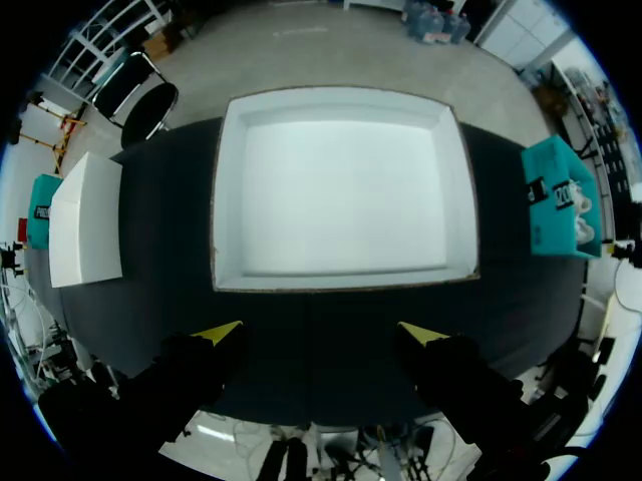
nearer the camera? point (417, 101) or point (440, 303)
point (417, 101)
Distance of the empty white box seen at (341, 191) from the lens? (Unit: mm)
347
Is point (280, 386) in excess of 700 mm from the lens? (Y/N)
N
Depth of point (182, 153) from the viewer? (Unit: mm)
350
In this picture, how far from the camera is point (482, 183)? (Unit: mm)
350
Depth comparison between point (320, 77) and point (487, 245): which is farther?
point (320, 77)
